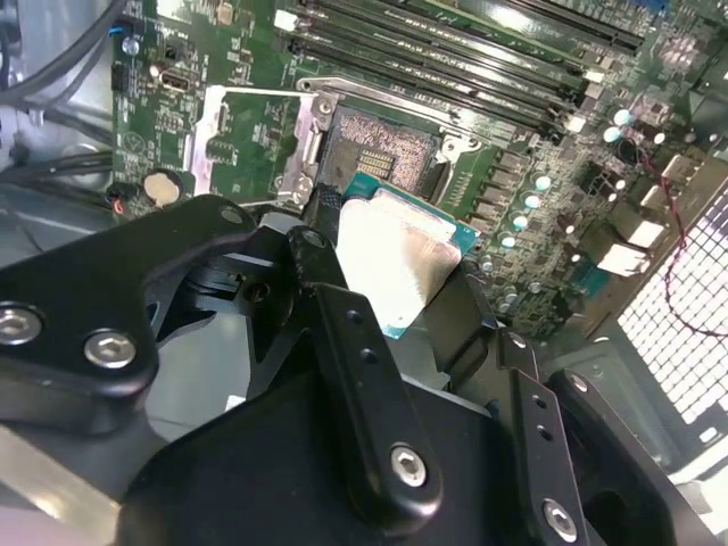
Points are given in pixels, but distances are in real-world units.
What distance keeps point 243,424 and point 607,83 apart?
0.807 feet

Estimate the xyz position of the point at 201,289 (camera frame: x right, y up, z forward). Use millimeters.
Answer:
(-36, -4, 100)

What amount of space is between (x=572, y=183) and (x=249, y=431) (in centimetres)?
24.9

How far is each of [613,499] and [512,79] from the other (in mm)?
197

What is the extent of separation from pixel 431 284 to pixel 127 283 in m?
0.10

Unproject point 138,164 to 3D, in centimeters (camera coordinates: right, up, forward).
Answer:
(-12.8, 6.1, 25.6)

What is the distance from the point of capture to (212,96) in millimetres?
189

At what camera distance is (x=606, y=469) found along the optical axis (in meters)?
0.10

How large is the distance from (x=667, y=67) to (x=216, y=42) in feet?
0.73

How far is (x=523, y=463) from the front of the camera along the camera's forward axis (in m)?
0.07

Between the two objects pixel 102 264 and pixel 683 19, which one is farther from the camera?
pixel 683 19

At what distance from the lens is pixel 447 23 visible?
21.1 centimetres

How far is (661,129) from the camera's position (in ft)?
0.78

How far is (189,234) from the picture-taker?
89 millimetres

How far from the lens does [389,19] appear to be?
210 millimetres

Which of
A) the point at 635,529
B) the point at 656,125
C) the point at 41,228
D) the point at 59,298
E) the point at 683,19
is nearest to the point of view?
the point at 59,298

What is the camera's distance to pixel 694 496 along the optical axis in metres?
0.19

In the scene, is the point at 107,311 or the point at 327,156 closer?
the point at 107,311

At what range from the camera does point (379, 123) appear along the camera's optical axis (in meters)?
0.24

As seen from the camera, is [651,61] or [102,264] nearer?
[102,264]

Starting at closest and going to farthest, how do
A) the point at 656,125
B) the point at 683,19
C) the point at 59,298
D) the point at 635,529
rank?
the point at 59,298
the point at 635,529
the point at 683,19
the point at 656,125

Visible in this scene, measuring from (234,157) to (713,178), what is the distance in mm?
251

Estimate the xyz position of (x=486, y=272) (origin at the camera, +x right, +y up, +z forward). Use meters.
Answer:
(0.080, -0.001, 0.289)
